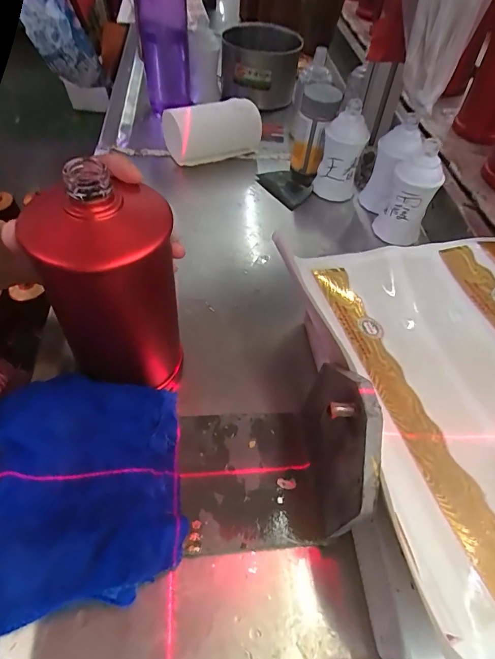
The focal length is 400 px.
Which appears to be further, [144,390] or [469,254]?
[469,254]

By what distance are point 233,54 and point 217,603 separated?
2.472ft

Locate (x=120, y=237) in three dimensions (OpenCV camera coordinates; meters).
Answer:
(-0.074, -0.053, 0.232)

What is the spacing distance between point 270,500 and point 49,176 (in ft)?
7.258

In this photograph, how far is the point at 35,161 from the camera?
201.6 cm

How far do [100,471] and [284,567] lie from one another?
14.4cm

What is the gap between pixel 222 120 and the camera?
587mm

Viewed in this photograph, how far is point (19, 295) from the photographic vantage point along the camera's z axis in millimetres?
970

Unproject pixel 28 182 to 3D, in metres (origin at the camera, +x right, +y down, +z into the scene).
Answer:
(-1.117, -0.751, 2.042)

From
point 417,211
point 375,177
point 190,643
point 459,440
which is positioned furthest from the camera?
point 375,177

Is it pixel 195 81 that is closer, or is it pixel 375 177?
pixel 375 177

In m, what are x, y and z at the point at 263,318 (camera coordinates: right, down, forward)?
(0.017, -0.012, 0.427)

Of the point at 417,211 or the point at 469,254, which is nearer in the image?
the point at 469,254

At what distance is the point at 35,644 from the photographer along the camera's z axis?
0.791 ft

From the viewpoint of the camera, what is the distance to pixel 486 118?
0.627 metres

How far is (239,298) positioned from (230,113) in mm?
318

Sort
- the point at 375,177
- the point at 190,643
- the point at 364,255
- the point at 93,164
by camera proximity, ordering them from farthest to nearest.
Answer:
1. the point at 375,177
2. the point at 364,255
3. the point at 190,643
4. the point at 93,164

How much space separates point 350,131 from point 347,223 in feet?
0.369

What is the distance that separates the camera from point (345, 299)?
346 millimetres

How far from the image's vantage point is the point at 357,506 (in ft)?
0.737

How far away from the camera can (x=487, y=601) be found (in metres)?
0.222

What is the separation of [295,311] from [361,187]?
0.873ft

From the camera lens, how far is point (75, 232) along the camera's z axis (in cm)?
22.6
